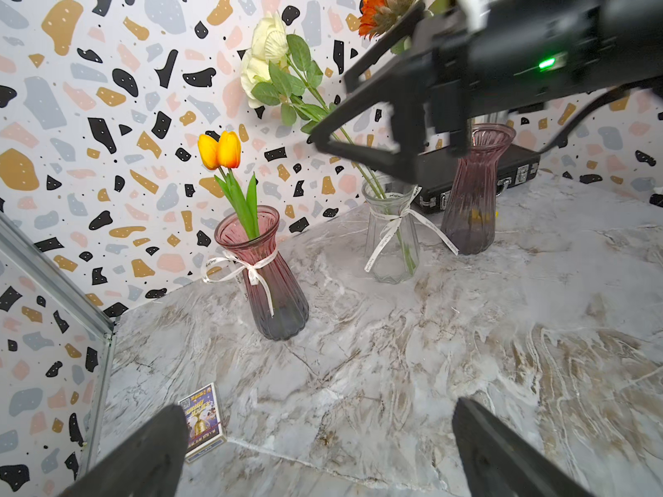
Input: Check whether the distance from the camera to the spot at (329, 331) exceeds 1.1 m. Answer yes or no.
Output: No.
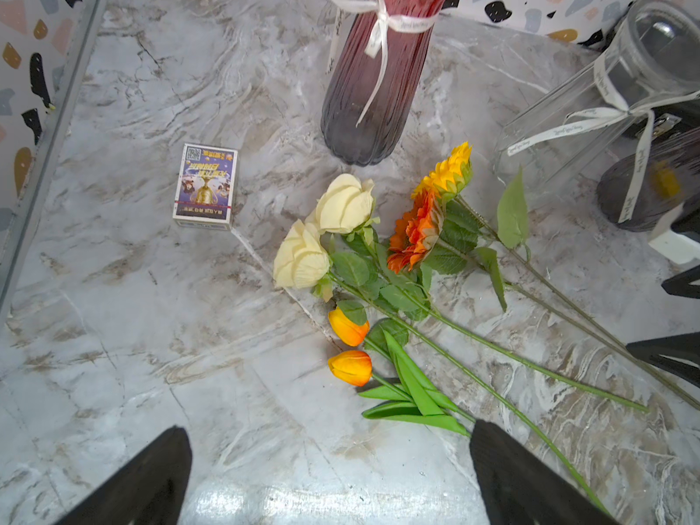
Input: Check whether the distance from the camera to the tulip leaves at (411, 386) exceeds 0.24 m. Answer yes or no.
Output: Yes.
